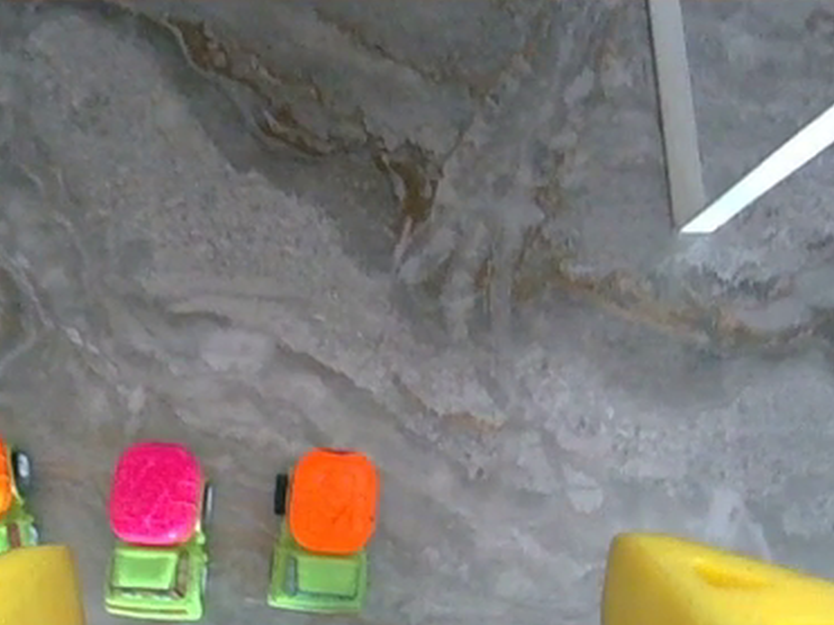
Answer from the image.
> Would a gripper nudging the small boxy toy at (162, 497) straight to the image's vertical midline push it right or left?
right
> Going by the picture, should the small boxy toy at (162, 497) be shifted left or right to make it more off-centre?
left
